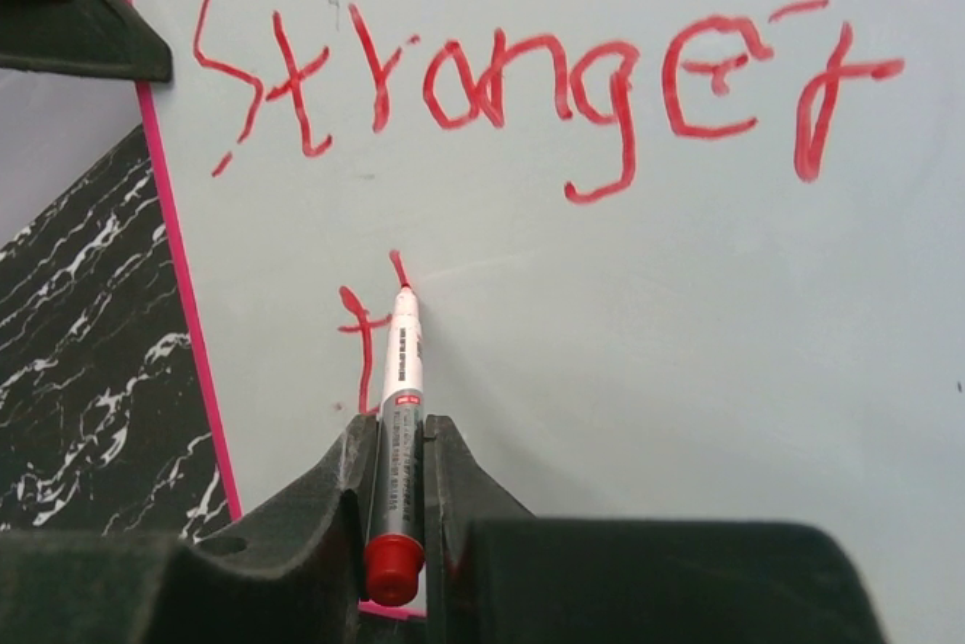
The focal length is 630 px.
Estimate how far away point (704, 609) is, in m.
0.032
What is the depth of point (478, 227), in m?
0.207
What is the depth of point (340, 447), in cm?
11.9
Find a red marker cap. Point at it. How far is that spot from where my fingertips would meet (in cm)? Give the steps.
Where the fingertips would meet: at (400, 430), depth ≈ 14.9 cm
Red marker cap: at (393, 551), depth ≈ 10.3 cm
Ahead = object depth - fingertip depth = 10.3 - 14.9 = -4.6 cm
Right of the fingertips ≈ 0.1 cm
Down from the fingertips ≈ 1.5 cm
Distance = sqrt(ahead^2 + right^2 + down^2) = sqrt((-4.6)^2 + 0.1^2 + 1.5^2) = 4.8 cm
